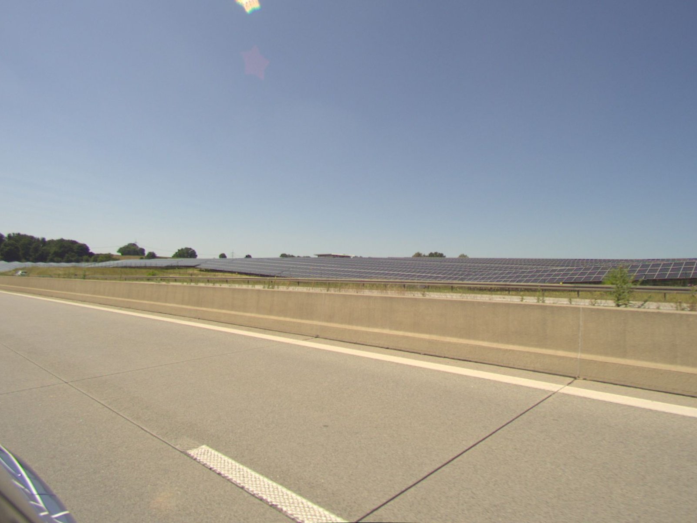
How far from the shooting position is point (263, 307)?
33.7ft

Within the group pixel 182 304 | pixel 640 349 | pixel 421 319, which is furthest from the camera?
pixel 182 304

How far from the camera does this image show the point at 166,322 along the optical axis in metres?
11.9

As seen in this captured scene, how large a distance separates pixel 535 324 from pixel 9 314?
16.3m

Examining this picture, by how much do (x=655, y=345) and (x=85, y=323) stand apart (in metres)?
12.7

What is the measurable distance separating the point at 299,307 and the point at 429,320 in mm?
3343

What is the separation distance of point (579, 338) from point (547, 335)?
39 centimetres

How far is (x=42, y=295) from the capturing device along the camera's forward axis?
2393 cm

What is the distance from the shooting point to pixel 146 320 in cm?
1239

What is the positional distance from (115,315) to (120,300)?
104 inches

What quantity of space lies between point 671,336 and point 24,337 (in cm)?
1173

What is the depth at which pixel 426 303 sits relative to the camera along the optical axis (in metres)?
7.17

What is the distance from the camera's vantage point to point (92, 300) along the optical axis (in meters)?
18.5

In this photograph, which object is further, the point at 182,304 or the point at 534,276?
the point at 534,276

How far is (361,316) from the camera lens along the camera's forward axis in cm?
811

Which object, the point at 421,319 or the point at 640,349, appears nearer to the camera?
the point at 640,349

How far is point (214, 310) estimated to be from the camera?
11.8 meters

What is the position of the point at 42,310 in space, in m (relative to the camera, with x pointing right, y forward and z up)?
(-10.92, 16.11, -1.69)

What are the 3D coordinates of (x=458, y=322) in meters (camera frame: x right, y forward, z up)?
(1.73, 6.69, -0.93)

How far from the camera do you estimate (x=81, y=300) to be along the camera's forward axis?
63.6 feet

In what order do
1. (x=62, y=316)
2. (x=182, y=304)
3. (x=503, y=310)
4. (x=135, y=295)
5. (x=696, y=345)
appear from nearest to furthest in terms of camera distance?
(x=696, y=345), (x=503, y=310), (x=182, y=304), (x=62, y=316), (x=135, y=295)

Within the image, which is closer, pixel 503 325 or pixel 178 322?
pixel 503 325

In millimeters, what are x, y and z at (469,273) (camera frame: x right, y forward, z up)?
(21532, 75921, -1947)
